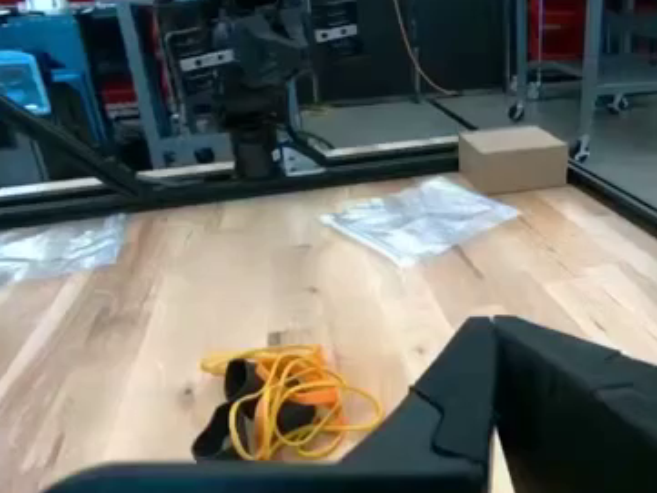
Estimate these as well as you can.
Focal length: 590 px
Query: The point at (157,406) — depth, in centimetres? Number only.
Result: 38.8
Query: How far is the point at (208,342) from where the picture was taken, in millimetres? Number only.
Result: 450
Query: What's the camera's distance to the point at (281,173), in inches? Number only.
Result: 29.6
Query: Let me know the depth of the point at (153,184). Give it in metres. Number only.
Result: 0.744
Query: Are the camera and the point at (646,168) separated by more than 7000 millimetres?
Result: no
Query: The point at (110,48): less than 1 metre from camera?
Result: no
